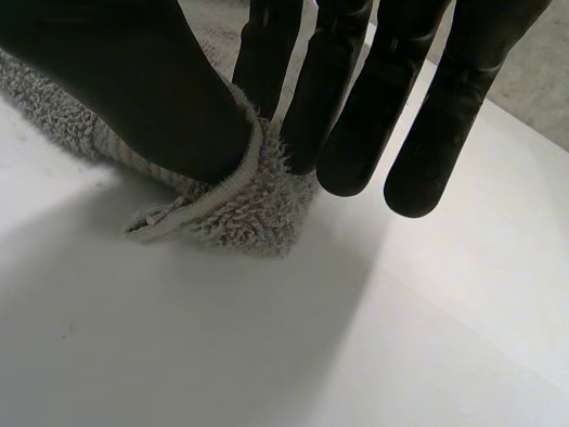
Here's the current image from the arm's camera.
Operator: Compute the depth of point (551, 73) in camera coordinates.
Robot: About 58.7 cm from the camera.
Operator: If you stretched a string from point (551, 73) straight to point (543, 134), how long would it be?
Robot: They're about 8.8 cm apart.
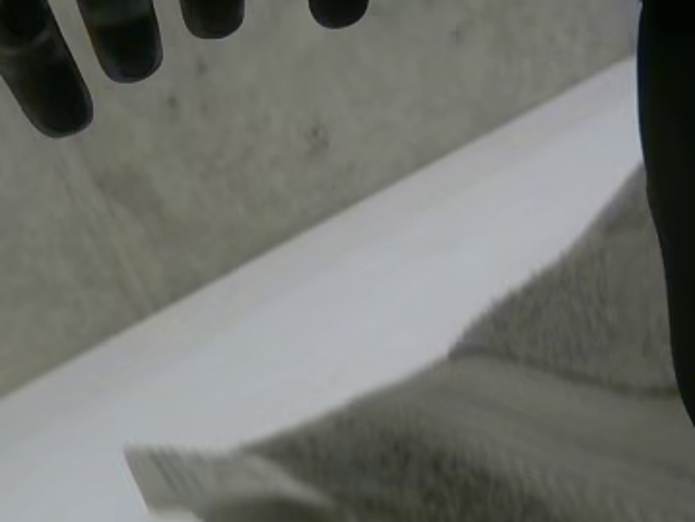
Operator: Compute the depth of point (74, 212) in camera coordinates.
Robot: About 62.1 cm from the camera.
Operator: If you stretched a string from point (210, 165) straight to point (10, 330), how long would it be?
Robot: They're about 21.4 cm apart.
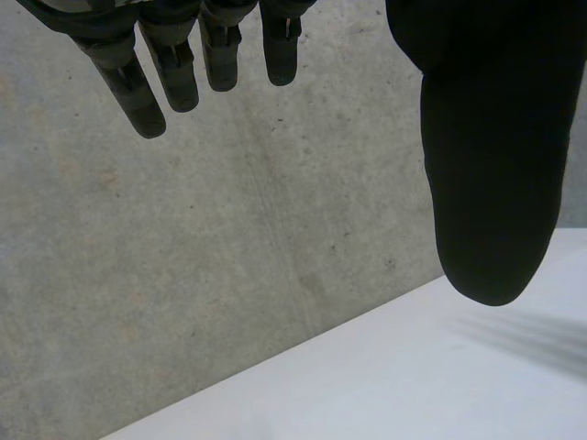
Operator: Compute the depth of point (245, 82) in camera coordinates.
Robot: About 68.3 cm from the camera.
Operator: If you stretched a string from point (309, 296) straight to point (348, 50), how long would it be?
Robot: They're about 51.5 cm apart.
